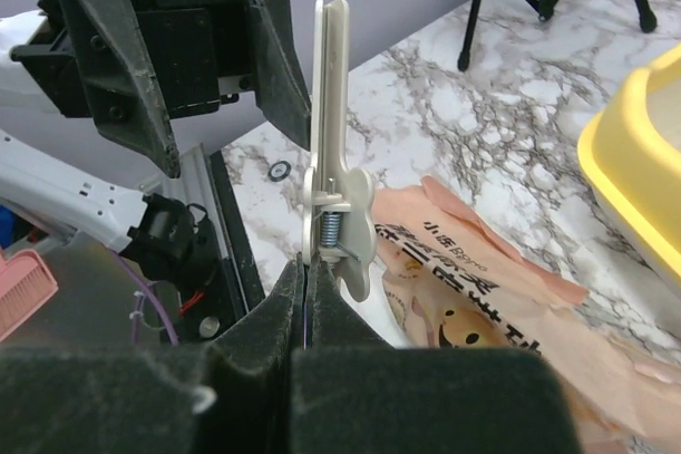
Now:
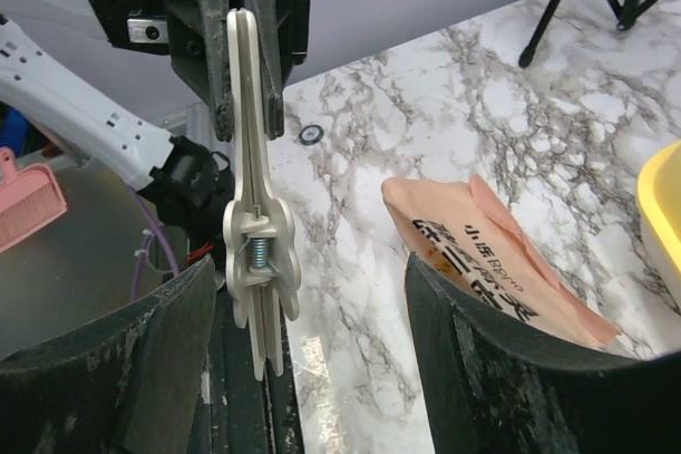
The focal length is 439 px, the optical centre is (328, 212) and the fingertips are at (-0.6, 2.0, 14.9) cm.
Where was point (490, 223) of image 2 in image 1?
[448, 216]
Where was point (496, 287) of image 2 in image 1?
[456, 269]
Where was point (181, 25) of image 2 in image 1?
[103, 92]
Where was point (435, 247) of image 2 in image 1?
[397, 246]
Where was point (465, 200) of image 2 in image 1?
[421, 200]
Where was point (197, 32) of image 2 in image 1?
[124, 94]
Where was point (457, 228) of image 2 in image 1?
[416, 226]
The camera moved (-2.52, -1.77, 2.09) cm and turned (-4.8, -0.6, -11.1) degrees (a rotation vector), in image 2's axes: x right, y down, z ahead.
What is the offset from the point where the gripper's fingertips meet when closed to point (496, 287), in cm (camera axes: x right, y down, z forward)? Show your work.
In image 1: (456, 269)
Lens distortion: small
Corrected for the turn = (456, 269) rotated by (4.8, 0.6, 11.1) degrees = (450, 256)
Parallax in x = 450 - 496 = -46 px
Pixels from centre = 450 - 328 = 122 px
Depth = (focal length · move right - pixels from centre · move ahead) / parallax = (439 · (-2.52) - 122 · 2.09) / (-46) = (-1106.28 - 254.98) / (-46) = -1361.26 / (-46) = 29.6 cm
Right of the camera = (x - centre x) · depth / focal length = (496 - 328) · 29.6 / 439 = 11.3 cm
Down from the camera = (y - centre y) · depth / focal length = (287 - 212) · 29.6 / 439 = 5.1 cm
Offset = (right, down, depth) - fingertips = (11.3, 5.1, 29.6) - (-0.6, 2.0, 14.9) = (11.9, 3.1, 14.7) cm
Would the fingertips close on that exact spot? no
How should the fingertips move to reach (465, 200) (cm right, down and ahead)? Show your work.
In image 1: (421, 200)
Lens distortion: small
Corrected for the turn = (421, 200) rotated by (4.8, 0.6, 11.1) degrees = (430, 182)
Parallax in x = 430 - 465 = -35 px
Pixels from centre = 430 - 328 = 102 px
Depth = (focal length · move right - pixels from centre · move ahead) / parallax = (439 · (-2.52) - 102 · 2.09) / (-35) = (-1106.28 - 213.18) / (-35) = -1319.46 / (-35) = 37.7 cm
Right of the camera = (x - centre x) · depth / focal length = (465 - 328) · 37.7 / 439 = 11.8 cm
Down from the camera = (y - centre y) · depth / focal length = (200 - 212) · 37.7 / 439 = -1.0 cm
Offset = (right, down, depth) - fingertips = (11.8, -1.0, 37.7) - (-0.6, 2.0, 14.9) = (12.4, -3.0, 22.8) cm
Would the fingertips close on that exact spot? no
